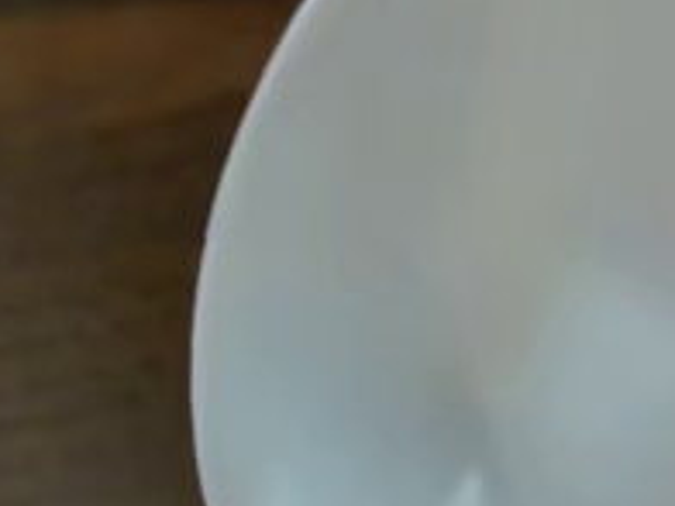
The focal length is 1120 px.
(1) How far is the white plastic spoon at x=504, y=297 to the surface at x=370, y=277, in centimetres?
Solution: 0.9
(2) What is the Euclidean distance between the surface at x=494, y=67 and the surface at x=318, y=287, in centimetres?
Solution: 1.9
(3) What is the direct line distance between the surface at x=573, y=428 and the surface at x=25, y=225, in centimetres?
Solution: 4.1
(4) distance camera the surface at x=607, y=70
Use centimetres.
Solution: 7.4
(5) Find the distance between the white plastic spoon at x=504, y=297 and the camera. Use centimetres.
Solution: 7.8
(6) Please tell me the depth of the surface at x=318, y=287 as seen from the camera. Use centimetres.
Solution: 7.9
